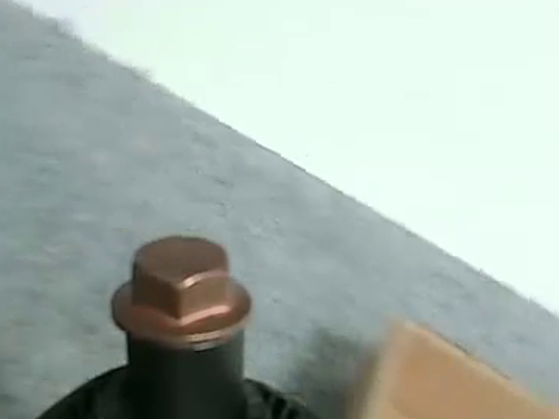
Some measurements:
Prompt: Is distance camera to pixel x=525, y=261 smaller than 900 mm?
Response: yes

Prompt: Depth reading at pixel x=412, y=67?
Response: It's 415 mm away.

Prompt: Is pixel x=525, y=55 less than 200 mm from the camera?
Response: no

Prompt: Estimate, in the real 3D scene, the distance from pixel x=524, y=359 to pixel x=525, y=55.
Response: That's roughly 165 mm.

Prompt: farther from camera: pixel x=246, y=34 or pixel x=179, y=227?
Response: Pixel x=246, y=34 sits farther back.

